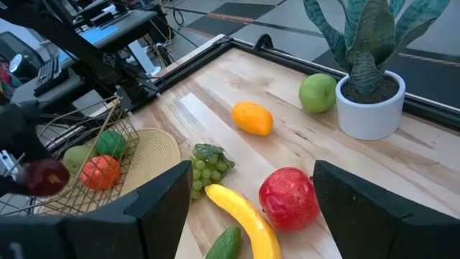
Q: How would the fingertips need to move, in m along the camera axes x right, y down, z forward, to reach the green cucumber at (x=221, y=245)? Give x, y, z.
A: [-0.026, 0.134, 0.202]
Q: Tell me the x, y, z offset in m from the gripper's fingertips to the yellow banana, along camera axes x right, y down, z forward.
A: [-0.021, 0.084, 0.249]
